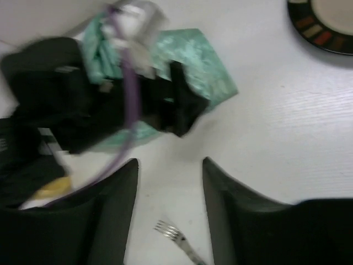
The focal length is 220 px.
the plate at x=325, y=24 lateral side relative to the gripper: right
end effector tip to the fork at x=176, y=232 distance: 30.2 centimeters
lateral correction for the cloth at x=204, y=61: right
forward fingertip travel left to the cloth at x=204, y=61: 28.4 centimeters
